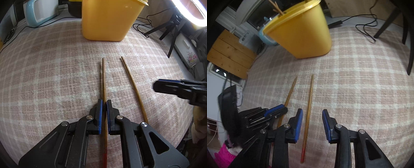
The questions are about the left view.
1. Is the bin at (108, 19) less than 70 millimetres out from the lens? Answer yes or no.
no
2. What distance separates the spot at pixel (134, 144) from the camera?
approximately 42 millimetres
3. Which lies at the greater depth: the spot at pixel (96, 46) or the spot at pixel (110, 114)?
the spot at pixel (96, 46)
